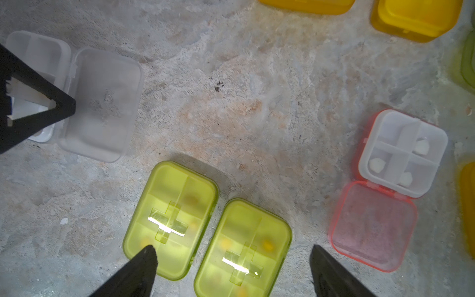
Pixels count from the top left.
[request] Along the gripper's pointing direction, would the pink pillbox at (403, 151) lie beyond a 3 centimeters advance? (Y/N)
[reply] Y
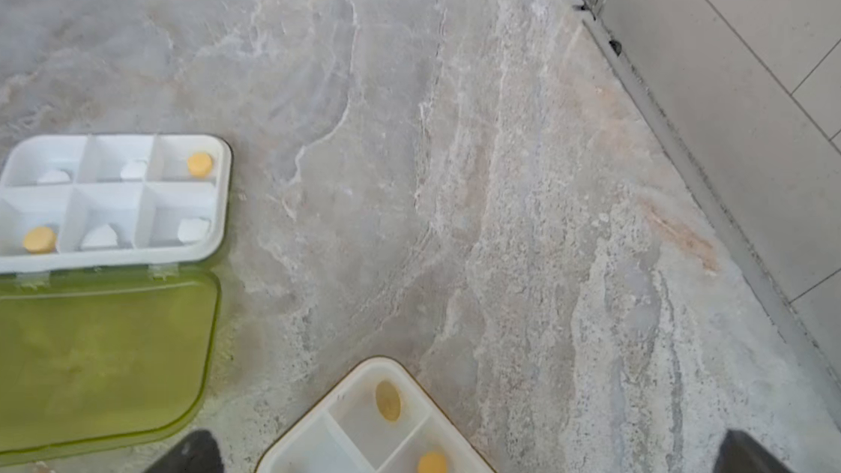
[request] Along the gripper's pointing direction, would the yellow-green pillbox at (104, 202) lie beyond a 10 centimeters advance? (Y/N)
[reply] Y
